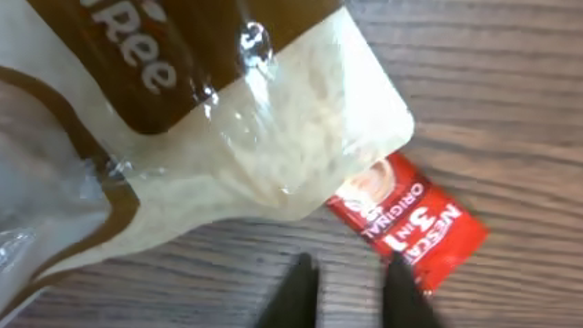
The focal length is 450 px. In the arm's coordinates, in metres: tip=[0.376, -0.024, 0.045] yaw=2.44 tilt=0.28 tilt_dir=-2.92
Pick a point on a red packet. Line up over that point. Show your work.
Red packet: pixel (394, 207)
Going straight down, the gripper lands at: (320, 200)
Error right in the picture ≈ 0.024 m
Error up in the picture ≈ -0.006 m
Picture right, in the arm's axes = (cos(yaw), sin(yaw)) = (cos(2.44), sin(2.44)) = (-0.764, 0.645)
Picture up, in the arm's axes = (-sin(yaw), cos(yaw)) = (-0.645, -0.764)
Move = error right × picture right + error up × picture up = 0.024 × (-0.764, 0.645) + (-0.006) × (-0.645, -0.764) = (-0.014, 0.020) m
Target = tip + move = (0.376, -0.024) + (-0.014, 0.020) = (0.362, -0.004) m
Length of the move = √((-0.014)² + 0.020²) = 0.024 m
Already lined up (within 0.02 m)? 0.024 ≥ 0.02, so no
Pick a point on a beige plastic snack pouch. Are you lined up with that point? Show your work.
Beige plastic snack pouch: pixel (146, 79)
Going straight down, the gripper lands at: (320, 200)
Error right in the picture ≈ -0.045 m
Error up in the picture ≈ 0.038 m
Picture right, in the arm's axes = (cos(yaw), sin(yaw)) = (cos(2.44), sin(2.44)) = (-0.764, 0.645)
Picture up, in the arm's axes = (-sin(yaw), cos(yaw)) = (-0.645, -0.764)
Move = error right × picture right + error up × picture up = -0.045 × (-0.764, 0.645) + 0.038 × (-0.645, -0.764) = (0.010, -0.058) m
Target = tip + move = (0.376, -0.024) + (0.010, -0.058) = (0.386, -0.082) m
Length of the move = √(0.010² + (-0.058)²) = 0.059 m
Lined up (within 0.02 m)? 0.059 ≥ 0.02, so no
